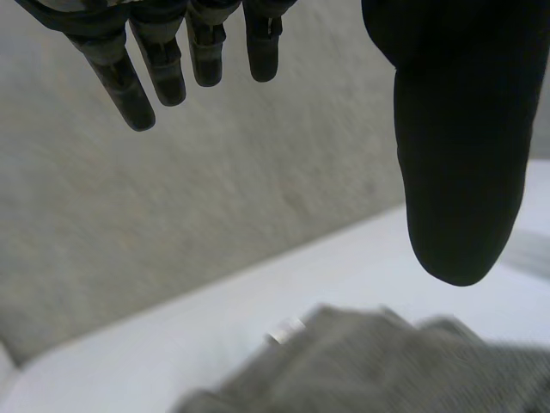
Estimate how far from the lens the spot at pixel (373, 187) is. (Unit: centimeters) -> 78.6 centimeters.
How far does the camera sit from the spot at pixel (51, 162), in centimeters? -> 56.5 centimeters.
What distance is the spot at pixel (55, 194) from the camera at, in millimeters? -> 577 millimeters.
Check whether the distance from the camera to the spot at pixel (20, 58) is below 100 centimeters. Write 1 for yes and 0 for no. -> 1
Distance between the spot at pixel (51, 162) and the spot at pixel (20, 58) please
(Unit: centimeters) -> 16.2 centimeters.
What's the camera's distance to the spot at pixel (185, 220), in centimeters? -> 65.9 centimeters.
